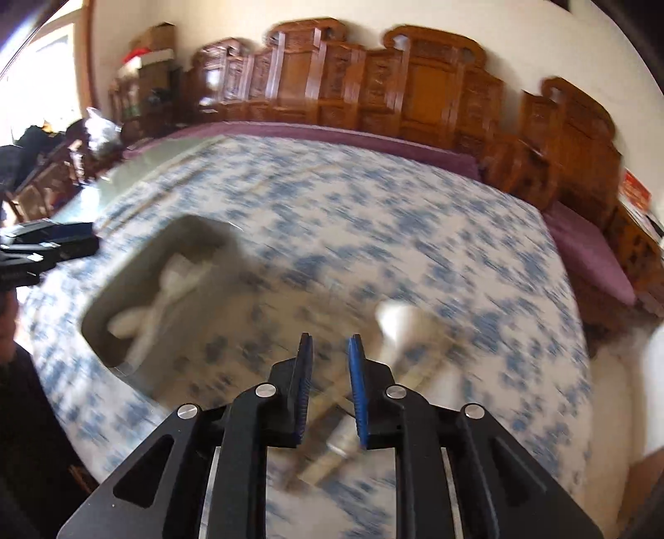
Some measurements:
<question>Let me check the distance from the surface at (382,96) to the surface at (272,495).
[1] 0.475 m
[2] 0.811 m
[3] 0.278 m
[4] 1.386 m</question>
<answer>4</answer>
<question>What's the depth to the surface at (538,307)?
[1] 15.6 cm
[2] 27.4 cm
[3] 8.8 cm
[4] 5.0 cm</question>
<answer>2</answer>
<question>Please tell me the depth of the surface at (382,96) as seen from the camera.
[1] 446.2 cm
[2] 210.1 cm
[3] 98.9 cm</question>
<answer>3</answer>
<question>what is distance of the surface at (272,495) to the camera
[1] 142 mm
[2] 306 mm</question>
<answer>1</answer>
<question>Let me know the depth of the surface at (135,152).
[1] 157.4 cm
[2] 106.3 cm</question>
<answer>2</answer>
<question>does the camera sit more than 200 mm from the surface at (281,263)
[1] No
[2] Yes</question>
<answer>2</answer>
